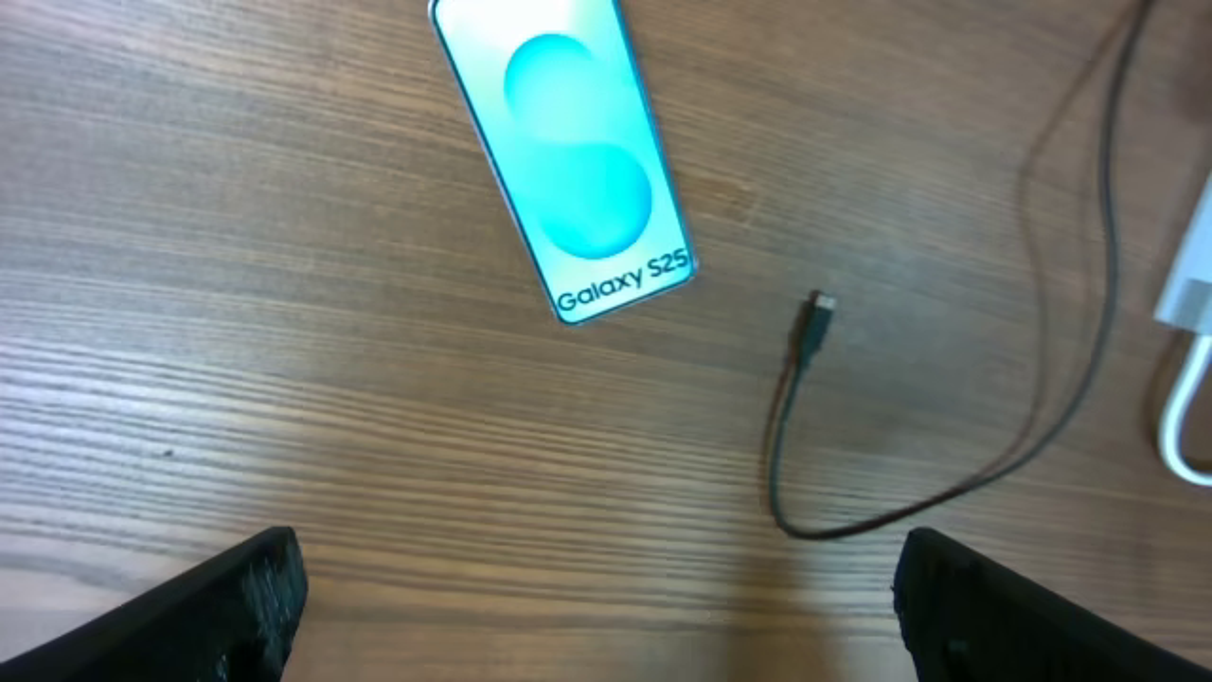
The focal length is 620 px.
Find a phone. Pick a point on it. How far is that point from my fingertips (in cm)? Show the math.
Where the fingertips would meet: at (600, 560), depth ~ 9.5 cm
Phone: at (540, 57), depth ~ 24.0 cm
Forward = object depth - fingertip depth = 24.0 - 9.5 = 14.5 cm
Right of the fingertips ~ -2.5 cm
Down from the fingertips ~ -14.6 cm
Total distance = sqrt(forward**2 + right**2 + down**2) = sqrt(14.5**2 + (-2.5)**2 + (-14.6)**2) = 20.7 cm
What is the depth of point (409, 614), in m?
0.347
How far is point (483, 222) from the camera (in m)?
0.269
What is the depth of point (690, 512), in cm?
35.4
